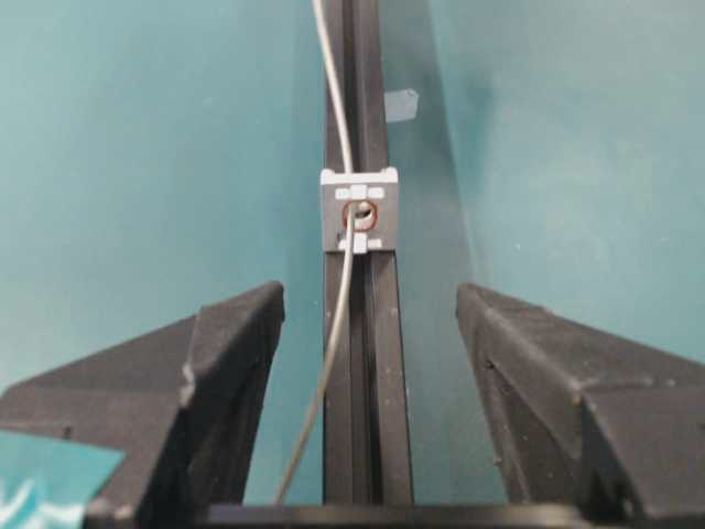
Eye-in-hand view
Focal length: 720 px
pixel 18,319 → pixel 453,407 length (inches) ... 5
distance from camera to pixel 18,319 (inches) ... 9
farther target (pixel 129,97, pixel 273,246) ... pixel 129,97
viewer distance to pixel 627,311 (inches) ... 9
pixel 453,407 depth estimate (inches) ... 8
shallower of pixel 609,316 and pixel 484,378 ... pixel 484,378
